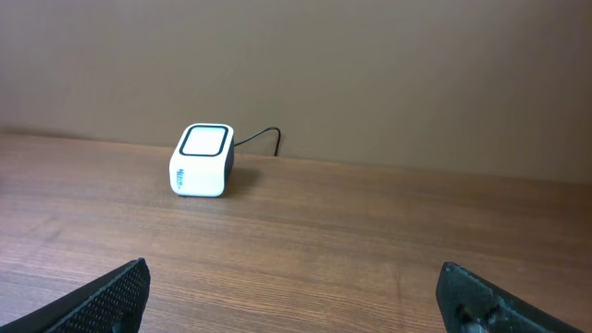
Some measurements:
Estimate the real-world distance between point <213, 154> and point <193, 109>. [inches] 7.8
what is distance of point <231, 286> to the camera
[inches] 12.9
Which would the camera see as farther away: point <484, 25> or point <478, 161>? point <478, 161>
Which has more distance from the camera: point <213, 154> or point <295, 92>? point <295, 92>
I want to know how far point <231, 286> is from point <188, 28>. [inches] 18.8
